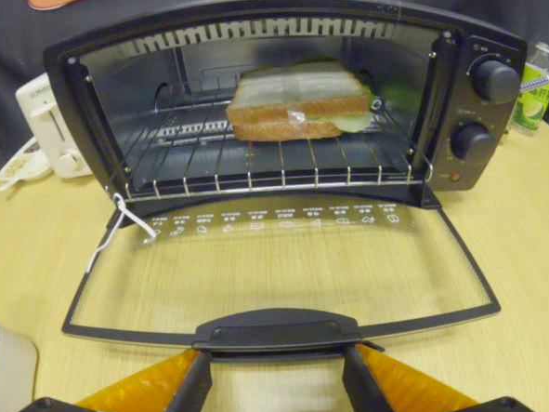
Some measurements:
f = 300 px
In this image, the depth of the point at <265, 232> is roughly 239mm.
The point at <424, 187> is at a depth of 215mm.
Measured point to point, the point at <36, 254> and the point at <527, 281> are 458mm apart.
